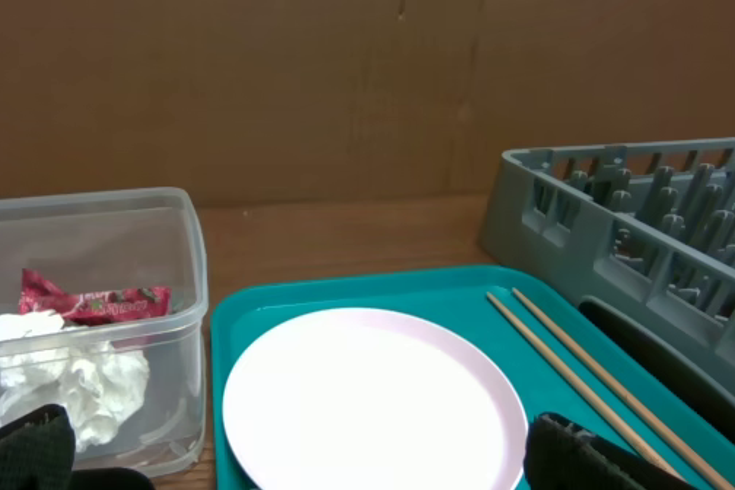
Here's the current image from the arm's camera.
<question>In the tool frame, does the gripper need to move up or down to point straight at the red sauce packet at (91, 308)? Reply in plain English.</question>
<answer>The gripper should go down.</answer>
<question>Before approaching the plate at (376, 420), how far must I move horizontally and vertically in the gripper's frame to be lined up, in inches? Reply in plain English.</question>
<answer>Move the gripper 1.9 inches to the right and 5.9 inches down.</answer>
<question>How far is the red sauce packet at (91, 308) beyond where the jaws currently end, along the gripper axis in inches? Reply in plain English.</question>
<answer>Roughly 8.8 inches ahead of the tips.</answer>
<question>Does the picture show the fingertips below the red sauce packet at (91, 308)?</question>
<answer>Yes.</answer>
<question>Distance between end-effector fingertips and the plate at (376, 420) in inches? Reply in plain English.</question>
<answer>8.8 inches away.</answer>
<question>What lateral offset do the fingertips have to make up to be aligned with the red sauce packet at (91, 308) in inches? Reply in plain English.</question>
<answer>Just about 6.0 inches to the left.</answer>
